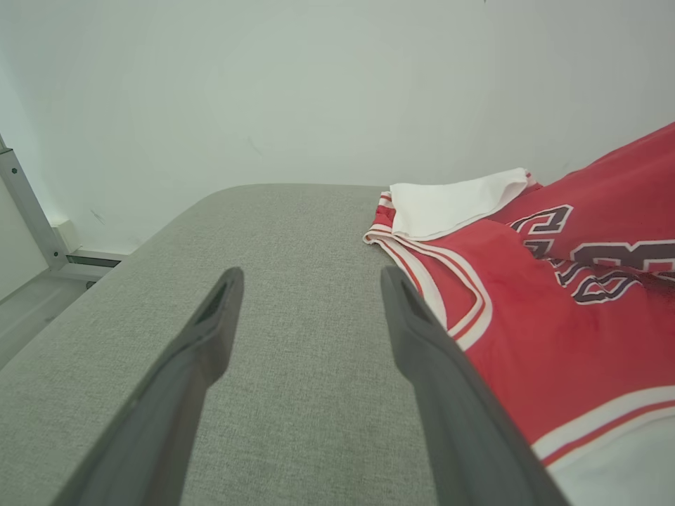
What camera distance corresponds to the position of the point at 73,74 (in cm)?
67.2

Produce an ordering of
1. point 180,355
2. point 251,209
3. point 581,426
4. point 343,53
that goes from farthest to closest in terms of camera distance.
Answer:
1. point 343,53
2. point 251,209
3. point 581,426
4. point 180,355

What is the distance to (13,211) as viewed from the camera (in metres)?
0.72

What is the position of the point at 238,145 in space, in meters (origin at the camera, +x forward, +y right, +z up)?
(0.691, -0.202, 0.221)

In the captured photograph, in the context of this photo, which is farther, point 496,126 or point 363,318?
point 496,126

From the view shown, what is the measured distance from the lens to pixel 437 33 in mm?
559

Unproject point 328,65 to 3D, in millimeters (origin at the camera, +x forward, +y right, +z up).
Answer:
(601, -15, 328)

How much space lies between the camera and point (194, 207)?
1.613 feet

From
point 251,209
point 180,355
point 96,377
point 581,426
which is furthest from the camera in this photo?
point 251,209

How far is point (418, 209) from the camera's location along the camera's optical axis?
360 millimetres

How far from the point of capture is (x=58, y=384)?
0.23 m

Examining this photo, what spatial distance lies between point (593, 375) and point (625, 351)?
3.3cm

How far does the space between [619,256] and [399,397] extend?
206mm

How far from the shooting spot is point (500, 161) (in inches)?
25.03

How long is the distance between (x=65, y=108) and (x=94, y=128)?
0.08m

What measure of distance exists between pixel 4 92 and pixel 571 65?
113.4 cm

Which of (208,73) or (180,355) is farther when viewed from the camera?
(208,73)

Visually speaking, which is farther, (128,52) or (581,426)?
(128,52)

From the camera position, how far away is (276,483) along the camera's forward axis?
0.18 metres

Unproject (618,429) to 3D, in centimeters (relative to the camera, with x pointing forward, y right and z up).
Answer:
(18.8, 15.6, -9.8)

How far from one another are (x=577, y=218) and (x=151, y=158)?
2.553 feet

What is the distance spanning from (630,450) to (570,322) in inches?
3.35

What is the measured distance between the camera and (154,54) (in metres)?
0.63
